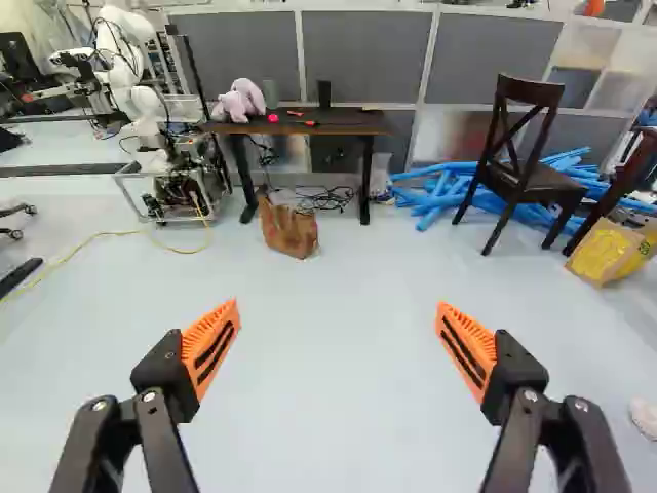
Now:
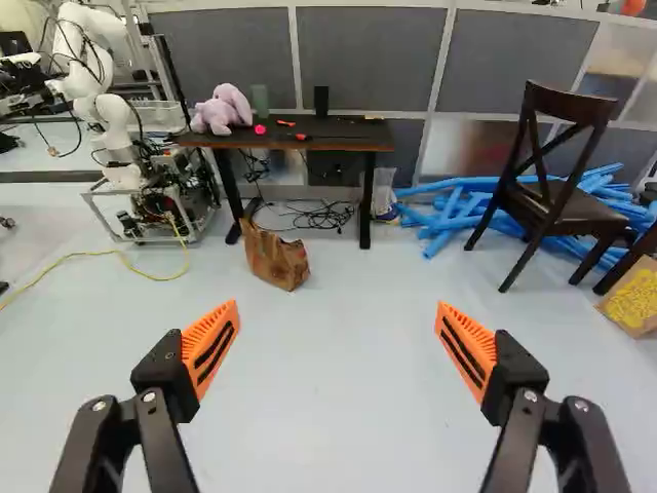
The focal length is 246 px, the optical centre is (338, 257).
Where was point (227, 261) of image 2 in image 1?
[243, 237]
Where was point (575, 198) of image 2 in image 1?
[540, 169]
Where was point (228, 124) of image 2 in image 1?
[245, 114]
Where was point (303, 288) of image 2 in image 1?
[313, 257]
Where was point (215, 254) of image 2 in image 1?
[231, 232]
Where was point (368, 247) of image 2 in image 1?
[367, 223]
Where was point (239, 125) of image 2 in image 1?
[254, 115]
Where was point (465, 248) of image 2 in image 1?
[453, 222]
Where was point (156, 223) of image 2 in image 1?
[176, 205]
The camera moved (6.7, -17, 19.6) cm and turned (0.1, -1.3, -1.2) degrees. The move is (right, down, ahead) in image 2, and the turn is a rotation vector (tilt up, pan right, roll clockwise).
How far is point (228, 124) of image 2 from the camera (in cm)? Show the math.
Match in image 1: (245, 114)
Lens distortion: small
Without the rotation = (245, 114) rotated by (-0.1, 1.3, 1.2) degrees = (254, 114)
Parallax in x = 254 - 228 = 26 px
Pixels from centre = 254 - 338 = -84 px
Depth = (focal length * move right - pixels from centre * move ahead) / parallax = (246 * 6.7 - (-84) * 19.6) / 26 = (1648.2 - (-1646.4)) / 26 = 3294.6 / 26 = 126.7 cm
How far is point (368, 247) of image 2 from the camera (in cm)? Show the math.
Match in image 1: (367, 223)
Lens distortion: small
Without the rotation = (367, 223) rotated by (-0.1, 1.3, 1.2) degrees = (373, 224)
Parallax in y = 224 - 247 = -23 px
Pixels from centre = 224 - 257 = -33 px
Depth = (focal length * move down - pixels from centre * move ahead) / parallax = (246 * (-17) - (-33) * 19.6) / (-23) = (-4182 - (-646.8)) / (-23) = -3535.2 / (-23) = 153.7 cm
